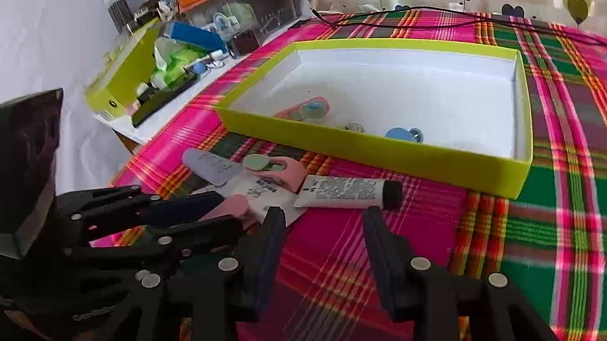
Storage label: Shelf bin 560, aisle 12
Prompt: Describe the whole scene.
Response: Black gripper parts reach over a surface covered with a colorful plaid cloth. A white tube with a black cap and some pink and grey items lie on the cloth, in front of a shallow yellow-edged box with a white inside that holds a few small things. In the background at the left, more clutter sits on a white surface.

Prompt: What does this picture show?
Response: It shows black gripper fingers near a white tube and other small items on a plaid cloth, beside an open shallow box.

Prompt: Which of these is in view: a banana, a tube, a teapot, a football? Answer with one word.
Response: Tube

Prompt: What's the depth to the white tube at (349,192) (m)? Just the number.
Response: 0.161

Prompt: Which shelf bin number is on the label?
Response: Bin 560

